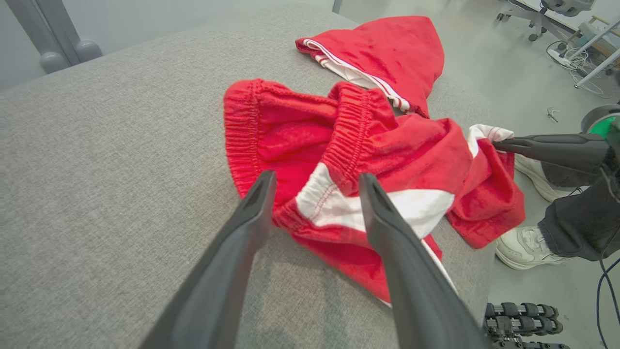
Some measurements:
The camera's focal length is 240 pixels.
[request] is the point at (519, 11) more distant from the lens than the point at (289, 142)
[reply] Yes.
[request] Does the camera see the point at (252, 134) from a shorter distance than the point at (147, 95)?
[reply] Yes.
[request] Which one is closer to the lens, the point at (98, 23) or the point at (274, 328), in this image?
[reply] The point at (274, 328).
